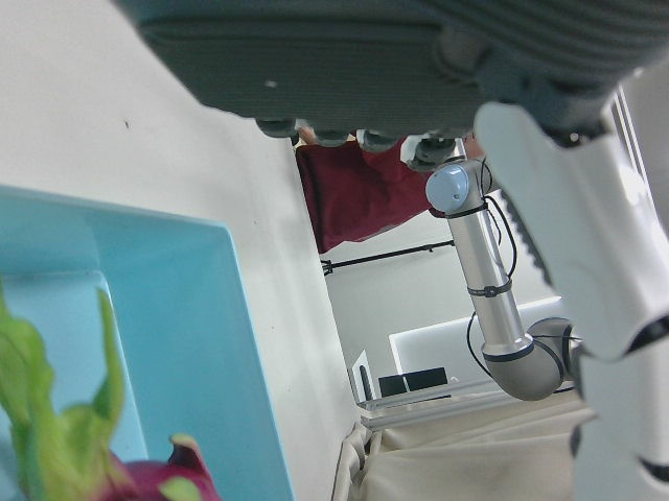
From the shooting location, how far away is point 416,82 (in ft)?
0.278

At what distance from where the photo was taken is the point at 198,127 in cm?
61.6

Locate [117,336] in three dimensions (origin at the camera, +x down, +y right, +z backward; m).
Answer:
(0.064, -0.157, -0.348)

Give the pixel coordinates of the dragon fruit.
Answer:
[157, 480]

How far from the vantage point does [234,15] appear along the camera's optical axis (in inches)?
2.87

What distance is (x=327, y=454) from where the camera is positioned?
0.851m

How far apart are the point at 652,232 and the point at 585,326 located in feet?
0.061

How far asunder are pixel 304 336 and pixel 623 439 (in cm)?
82.8

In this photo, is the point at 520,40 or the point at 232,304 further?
the point at 232,304

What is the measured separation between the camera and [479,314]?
32.46 inches

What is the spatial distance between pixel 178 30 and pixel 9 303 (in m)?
0.252

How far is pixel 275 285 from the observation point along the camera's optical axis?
2.596 ft

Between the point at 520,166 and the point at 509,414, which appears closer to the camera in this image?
the point at 520,166

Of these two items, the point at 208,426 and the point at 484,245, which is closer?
the point at 208,426

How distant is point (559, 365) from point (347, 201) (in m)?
0.707

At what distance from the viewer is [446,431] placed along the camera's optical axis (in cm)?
108.6

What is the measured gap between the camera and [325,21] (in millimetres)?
72

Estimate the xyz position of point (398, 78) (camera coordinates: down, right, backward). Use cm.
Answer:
(-2.9, 1.1, -8.4)
